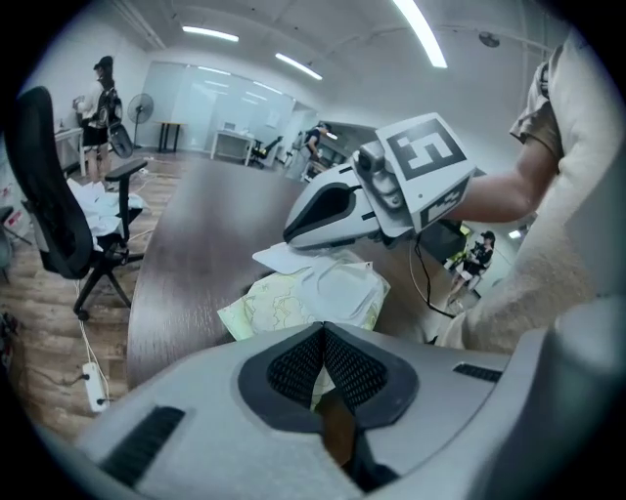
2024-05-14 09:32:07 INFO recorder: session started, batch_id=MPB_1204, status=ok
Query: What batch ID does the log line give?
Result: The batch ID in the log line is MPB_1204.
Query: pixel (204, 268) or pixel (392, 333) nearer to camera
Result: pixel (204, 268)
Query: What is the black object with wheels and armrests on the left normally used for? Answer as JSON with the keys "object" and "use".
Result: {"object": "office chair", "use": "sitting on, usually at a desk"}
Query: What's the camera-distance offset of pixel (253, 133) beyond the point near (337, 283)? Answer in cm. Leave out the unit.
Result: 339.2
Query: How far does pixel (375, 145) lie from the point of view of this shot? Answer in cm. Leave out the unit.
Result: 11.4
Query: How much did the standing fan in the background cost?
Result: I can't tell what the fan cost from a photo.
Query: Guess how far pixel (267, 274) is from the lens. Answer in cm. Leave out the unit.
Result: 19.3
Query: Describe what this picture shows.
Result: A wide-angle view from a gripper shows a dark wooden table with crumpled material on it, a second gripper held over it by a person, and an office-like room with chairs, desks and other people behind.
